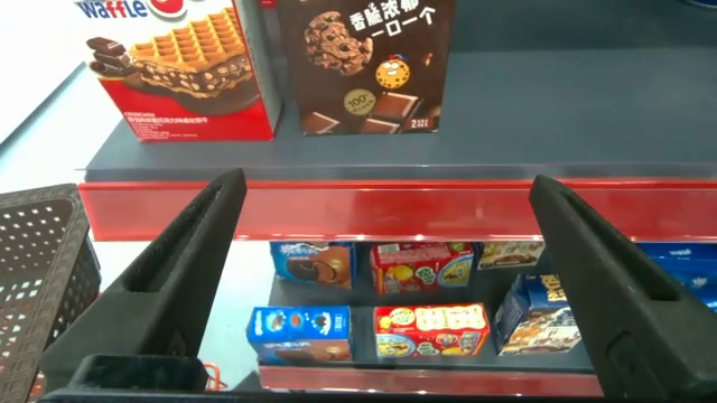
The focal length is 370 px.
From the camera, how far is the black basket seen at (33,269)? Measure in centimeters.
31.2 cm

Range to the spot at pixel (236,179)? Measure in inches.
4.6 in

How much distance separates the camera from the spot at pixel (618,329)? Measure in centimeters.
8.3 cm

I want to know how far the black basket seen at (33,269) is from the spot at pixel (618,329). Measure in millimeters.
411 mm

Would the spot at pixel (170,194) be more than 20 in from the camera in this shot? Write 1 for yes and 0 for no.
0

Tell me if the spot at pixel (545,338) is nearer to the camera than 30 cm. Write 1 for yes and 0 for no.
0

